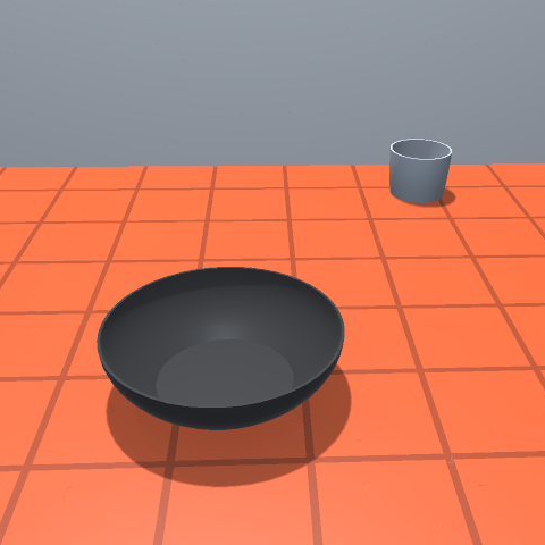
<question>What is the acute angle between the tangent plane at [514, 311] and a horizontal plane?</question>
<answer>approximately 0°</answer>
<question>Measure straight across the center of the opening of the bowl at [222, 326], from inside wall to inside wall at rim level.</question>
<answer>approximately 10.0 centimetres</answer>
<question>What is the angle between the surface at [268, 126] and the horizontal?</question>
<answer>approximately 90°</answer>
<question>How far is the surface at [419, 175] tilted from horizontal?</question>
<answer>approximately 87°</answer>
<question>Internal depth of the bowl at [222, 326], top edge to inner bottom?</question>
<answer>approximately 2.8 centimetres</answer>
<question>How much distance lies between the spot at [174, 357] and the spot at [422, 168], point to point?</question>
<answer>approximately 22.8 centimetres</answer>
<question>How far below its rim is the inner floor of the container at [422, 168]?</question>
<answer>approximately 2.9 centimetres</answer>
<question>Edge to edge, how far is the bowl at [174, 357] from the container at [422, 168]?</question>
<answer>approximately 17.3 centimetres</answer>
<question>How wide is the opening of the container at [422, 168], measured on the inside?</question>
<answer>approximately 4.0 centimetres</answer>
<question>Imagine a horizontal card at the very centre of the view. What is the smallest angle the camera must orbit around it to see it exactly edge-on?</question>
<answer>approximately 30°</answer>
